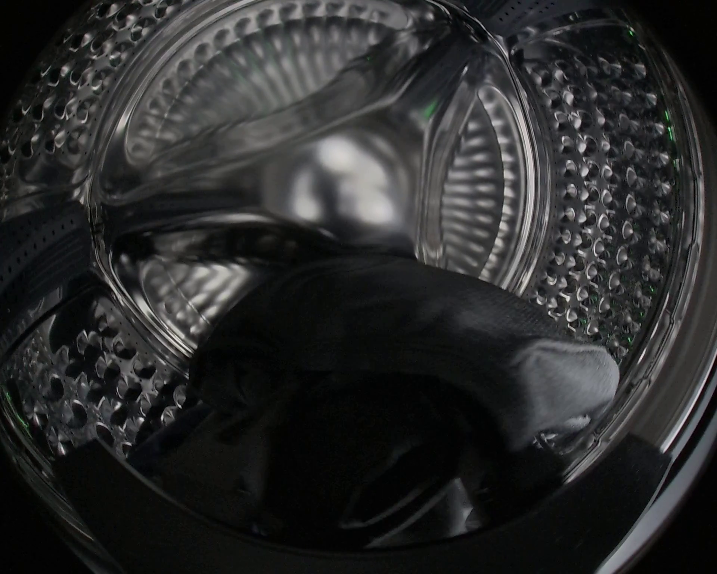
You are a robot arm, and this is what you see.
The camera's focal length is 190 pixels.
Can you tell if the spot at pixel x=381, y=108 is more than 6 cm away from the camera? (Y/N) Y
